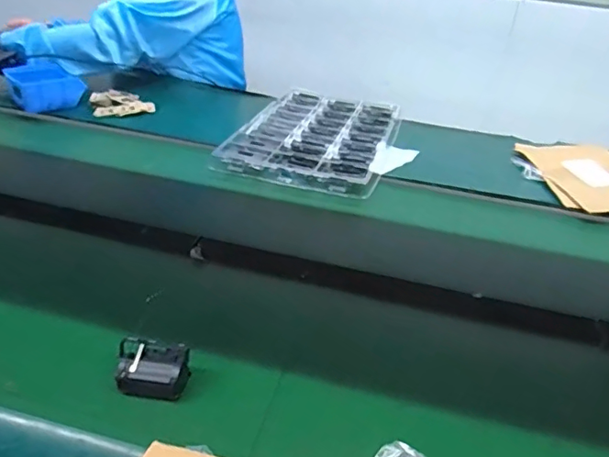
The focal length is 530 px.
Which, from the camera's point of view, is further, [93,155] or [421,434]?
[93,155]

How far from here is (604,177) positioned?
99.3 cm

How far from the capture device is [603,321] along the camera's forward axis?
67.6cm

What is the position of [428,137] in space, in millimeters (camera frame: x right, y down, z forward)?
(265, -194, 1122)

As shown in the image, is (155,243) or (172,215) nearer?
(155,243)

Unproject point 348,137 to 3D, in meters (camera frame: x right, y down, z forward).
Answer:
(0.092, -0.188, 1.091)

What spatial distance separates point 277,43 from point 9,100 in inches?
40.81

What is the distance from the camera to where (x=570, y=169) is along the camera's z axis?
1015 millimetres

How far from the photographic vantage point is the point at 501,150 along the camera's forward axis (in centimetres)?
108.8

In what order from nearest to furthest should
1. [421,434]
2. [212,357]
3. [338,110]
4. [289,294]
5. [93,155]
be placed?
1. [421,434]
2. [212,357]
3. [289,294]
4. [93,155]
5. [338,110]

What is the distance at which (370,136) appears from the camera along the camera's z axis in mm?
1104

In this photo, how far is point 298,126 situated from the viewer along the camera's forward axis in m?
1.11

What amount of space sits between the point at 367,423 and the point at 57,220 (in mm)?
556

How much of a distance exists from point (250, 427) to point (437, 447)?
7.28 inches

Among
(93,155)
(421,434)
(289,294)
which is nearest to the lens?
(421,434)

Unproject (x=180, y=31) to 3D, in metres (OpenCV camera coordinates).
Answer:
(-0.281, -0.447, 1.219)

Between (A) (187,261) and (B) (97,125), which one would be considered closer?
(A) (187,261)

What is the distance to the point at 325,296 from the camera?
0.71 metres

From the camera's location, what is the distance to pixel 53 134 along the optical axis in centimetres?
106.4

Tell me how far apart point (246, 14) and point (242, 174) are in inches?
43.86

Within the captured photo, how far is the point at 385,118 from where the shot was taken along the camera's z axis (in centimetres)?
120.1

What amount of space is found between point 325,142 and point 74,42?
54.8 centimetres

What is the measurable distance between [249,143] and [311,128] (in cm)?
16.7
